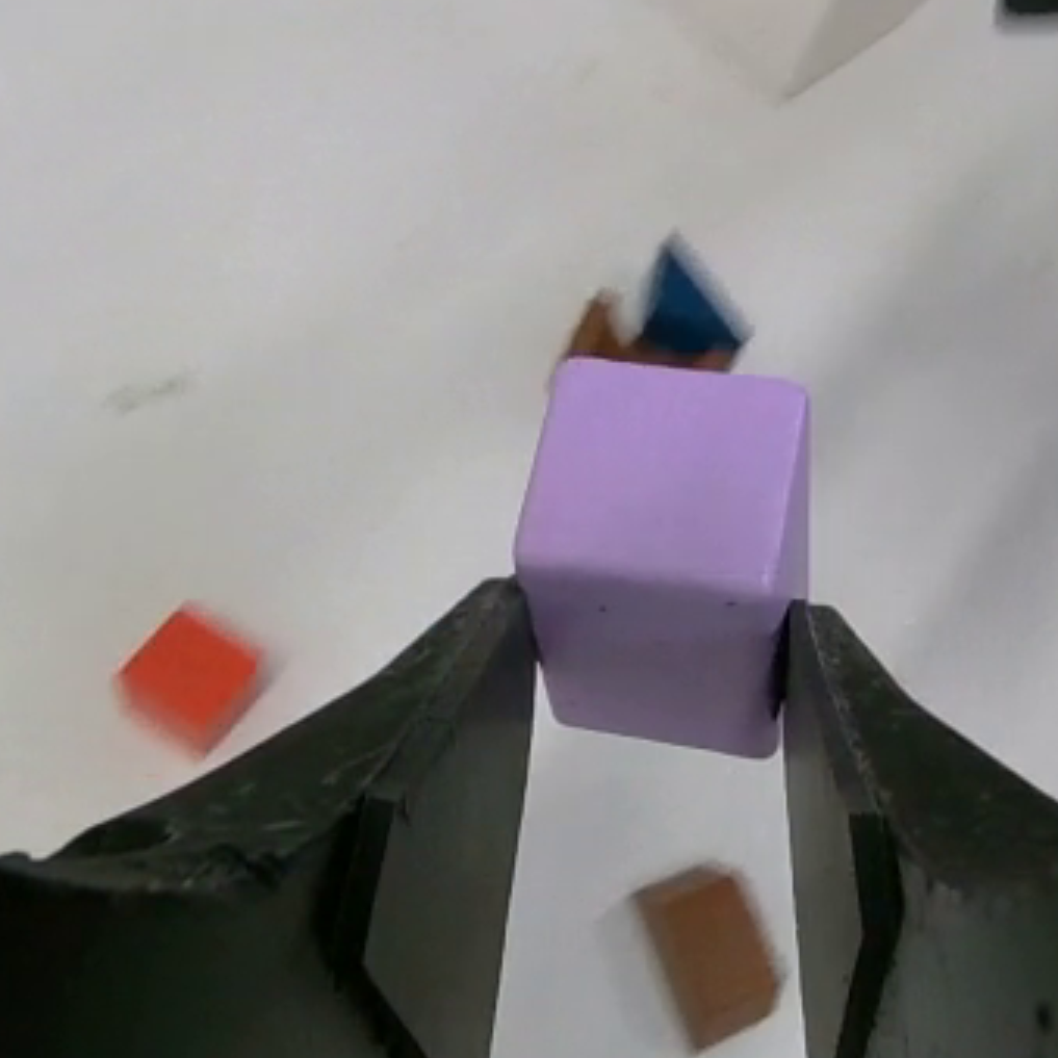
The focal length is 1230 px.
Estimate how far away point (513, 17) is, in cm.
57.1
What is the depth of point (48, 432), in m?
0.40
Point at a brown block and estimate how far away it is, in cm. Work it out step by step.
Pixel: (710, 940)
Endpoints: (683, 876), (741, 1027)
Size in pixels = sqrt((741 - 683)^2 + (1027 - 876)^2) = 162 px
Real size ≈ 4.8 cm
Distance from the camera = focal length * real size / size in pixels = 1230 * 4.8 / 162 = 36.4 cm
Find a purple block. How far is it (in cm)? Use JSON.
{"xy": [666, 497], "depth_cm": 14.1}
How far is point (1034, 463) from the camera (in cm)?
54.7
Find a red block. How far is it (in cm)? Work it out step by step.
Pixel: (188, 678)
Endpoints: (156, 729), (224, 627)
Size in pixels = sqrt((224 - 156)^2 + (729 - 627)^2) = 123 px
Real size ≈ 3.4 cm
Distance from the camera = focal length * real size / size in pixels = 1230 * 3.4 / 123 = 34.0 cm
